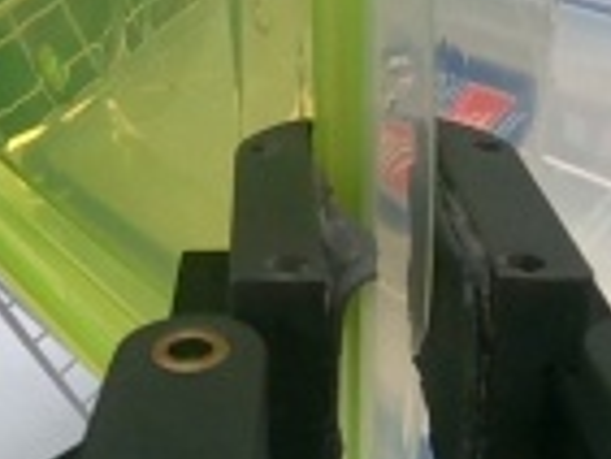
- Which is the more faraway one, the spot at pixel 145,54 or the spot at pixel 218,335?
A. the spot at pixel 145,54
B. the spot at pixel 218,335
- A
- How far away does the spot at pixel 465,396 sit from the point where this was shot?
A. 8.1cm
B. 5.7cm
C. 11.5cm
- A
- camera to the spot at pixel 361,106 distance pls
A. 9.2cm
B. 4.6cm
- A
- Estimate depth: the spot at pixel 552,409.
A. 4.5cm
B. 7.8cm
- B
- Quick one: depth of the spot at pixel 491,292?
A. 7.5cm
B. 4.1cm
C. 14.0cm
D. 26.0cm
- A
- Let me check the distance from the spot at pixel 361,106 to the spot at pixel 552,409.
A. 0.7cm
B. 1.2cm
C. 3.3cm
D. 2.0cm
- C
